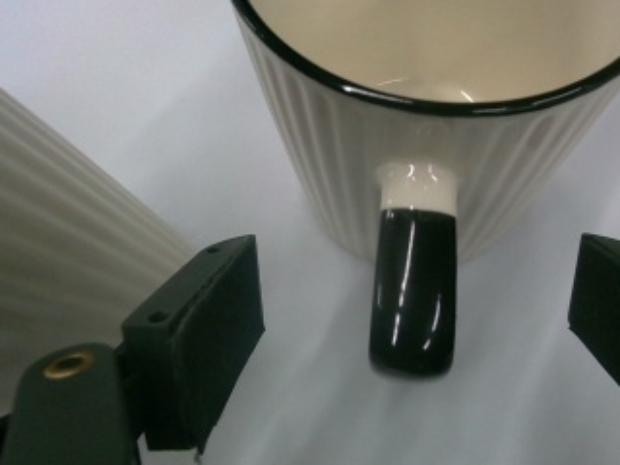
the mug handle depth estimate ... 0.071 m.
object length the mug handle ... 0.036 m.
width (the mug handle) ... 0.014 m.
